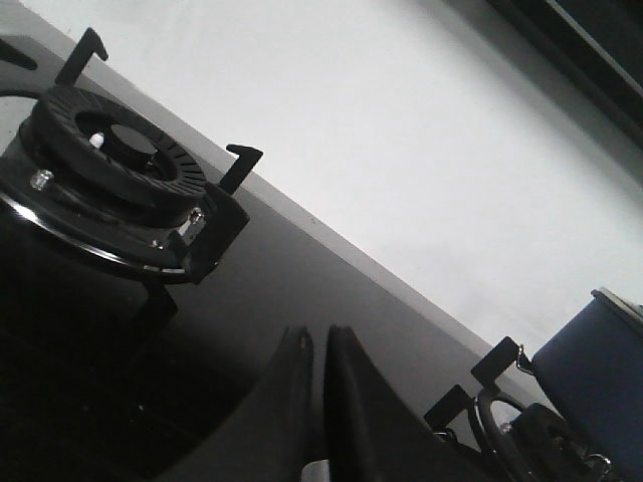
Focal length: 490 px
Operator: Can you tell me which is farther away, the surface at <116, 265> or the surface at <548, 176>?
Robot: the surface at <548, 176>
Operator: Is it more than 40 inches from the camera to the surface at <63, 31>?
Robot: no
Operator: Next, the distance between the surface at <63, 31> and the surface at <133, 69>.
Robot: about 3.2 inches
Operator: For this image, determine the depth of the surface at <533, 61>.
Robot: about 22.1 inches
